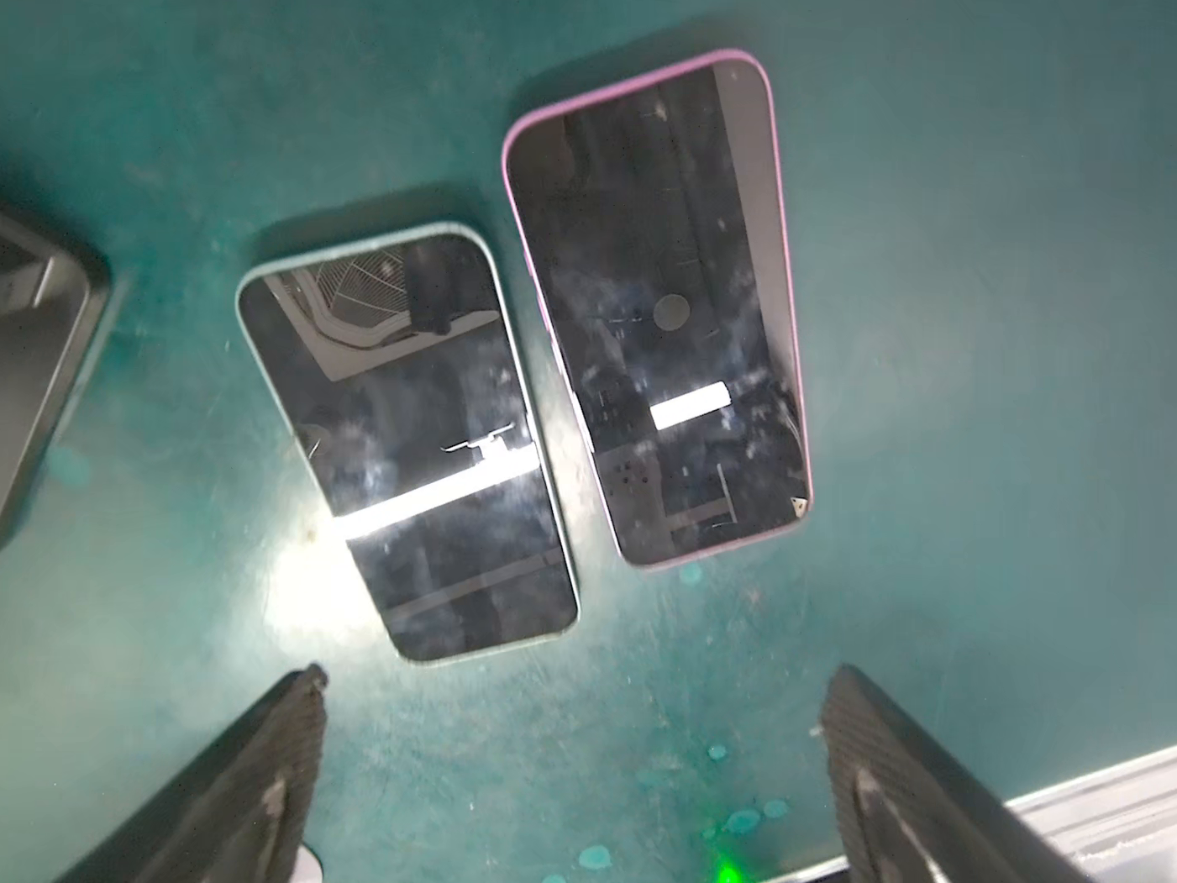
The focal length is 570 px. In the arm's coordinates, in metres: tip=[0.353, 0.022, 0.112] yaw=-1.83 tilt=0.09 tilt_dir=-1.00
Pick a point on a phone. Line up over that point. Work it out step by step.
Phone: at (375, 324)
Where the gripper would land: (548, 417)
Error right in the picture ≈ -0.049 m
Error up in the picture ≈ 0.034 m
Picture right, in the arm's axes = (cos(yaw), sin(yaw)) = (cos(-1.83), sin(-1.83)) = (-0.256, -0.967)
Picture up, in the arm's axes = (-sin(yaw), cos(yaw)) = (0.967, -0.256)
Move = error right * picture right + error up * picture up = -0.049 * (-0.256, -0.967) + 0.034 * (0.967, -0.256) = (0.045, 0.039) m
Goal = tip + move = (0.353, 0.022) + (0.045, 0.039) = (0.398, 0.061) m
Length of the move = sqrt(0.045^2 + 0.039^2) = 0.060 m
Already lined up (within 0.02 m)? 0.060 >= 0.02, so no
